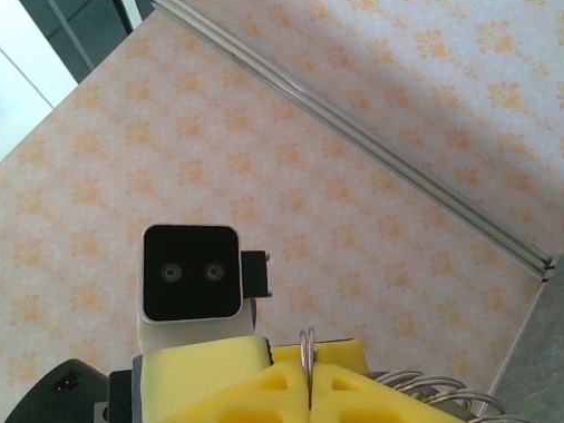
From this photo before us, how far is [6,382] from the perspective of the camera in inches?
28.71

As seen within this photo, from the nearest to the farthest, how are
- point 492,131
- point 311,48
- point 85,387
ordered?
1. point 85,387
2. point 492,131
3. point 311,48

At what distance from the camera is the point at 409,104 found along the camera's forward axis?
0.72m

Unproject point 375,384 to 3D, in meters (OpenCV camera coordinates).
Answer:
(0.017, 0.032, 0.078)

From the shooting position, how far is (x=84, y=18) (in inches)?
107.08

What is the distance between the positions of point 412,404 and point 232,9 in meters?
0.87

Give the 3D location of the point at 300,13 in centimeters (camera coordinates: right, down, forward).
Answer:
(3.1, -32.4, 71.6)

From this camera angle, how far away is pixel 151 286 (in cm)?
18.9

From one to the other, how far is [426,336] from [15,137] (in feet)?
8.10

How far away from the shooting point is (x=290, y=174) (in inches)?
33.81

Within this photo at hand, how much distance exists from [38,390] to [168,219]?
0.60 meters

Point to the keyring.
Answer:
[308,341]

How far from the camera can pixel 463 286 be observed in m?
0.82

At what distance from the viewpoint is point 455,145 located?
73.4 centimetres

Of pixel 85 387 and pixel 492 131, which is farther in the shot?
pixel 492 131

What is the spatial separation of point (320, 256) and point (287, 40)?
403 mm

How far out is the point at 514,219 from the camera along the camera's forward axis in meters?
0.79

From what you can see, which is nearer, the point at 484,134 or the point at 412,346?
the point at 484,134
